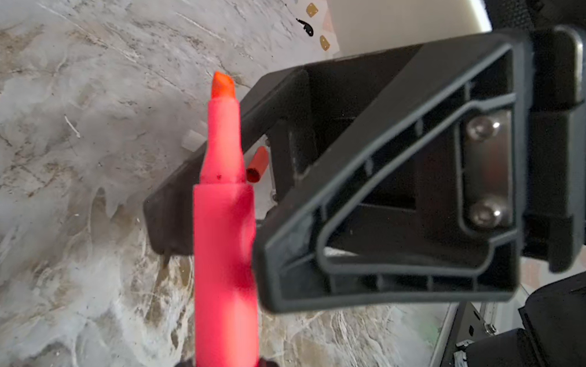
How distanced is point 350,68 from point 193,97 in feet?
0.838

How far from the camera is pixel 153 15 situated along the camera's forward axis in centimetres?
38.4

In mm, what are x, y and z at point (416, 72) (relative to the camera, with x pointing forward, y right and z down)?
(107, 31, -27)

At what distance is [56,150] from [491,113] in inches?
9.39

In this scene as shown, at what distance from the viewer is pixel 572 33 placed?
110 mm

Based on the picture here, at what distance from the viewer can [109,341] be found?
0.202 metres

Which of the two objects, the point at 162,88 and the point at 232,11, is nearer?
the point at 162,88

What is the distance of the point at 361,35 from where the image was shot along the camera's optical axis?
143 mm

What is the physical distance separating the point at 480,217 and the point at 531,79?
38 millimetres

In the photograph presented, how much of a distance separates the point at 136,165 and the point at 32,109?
0.077m

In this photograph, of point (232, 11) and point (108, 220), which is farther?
point (232, 11)

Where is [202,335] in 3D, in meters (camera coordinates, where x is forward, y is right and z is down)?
(0.088, -0.021, 0.032)

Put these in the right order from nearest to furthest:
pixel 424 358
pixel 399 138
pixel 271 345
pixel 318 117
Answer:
pixel 399 138 → pixel 318 117 → pixel 271 345 → pixel 424 358

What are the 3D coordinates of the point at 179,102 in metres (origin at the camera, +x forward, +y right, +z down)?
(0.343, -0.105, -0.068)

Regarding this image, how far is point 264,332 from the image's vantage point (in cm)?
28.1

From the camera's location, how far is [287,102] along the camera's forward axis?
141mm

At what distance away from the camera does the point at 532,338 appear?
0.375 m

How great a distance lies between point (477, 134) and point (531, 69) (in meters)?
0.026

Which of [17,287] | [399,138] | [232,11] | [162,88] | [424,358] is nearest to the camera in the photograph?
[399,138]

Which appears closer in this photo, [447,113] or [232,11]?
[447,113]

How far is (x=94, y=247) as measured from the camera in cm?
22.0

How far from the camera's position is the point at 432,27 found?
0.131m

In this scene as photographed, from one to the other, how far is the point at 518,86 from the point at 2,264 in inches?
8.88
